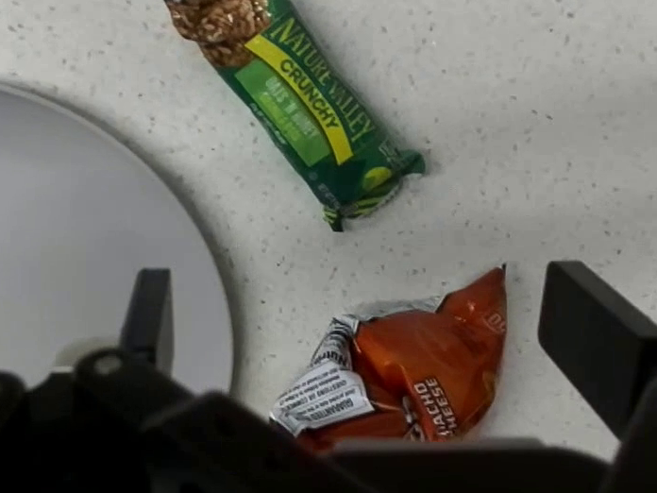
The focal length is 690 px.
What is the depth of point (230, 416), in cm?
9.1
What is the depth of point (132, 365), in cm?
11.2
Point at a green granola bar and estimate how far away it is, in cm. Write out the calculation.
Pixel: (236, 16)
Edges: (251, 111), (323, 55)
Apparent size = sqrt((323 - 251)**2 + (111 - 55)**2) = 91 px
True size ~ 3.8 cm
Distance from the camera = focal length * true size / apparent size = 690 * 3.8 / 91 = 28.8 cm
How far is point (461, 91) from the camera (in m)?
0.318
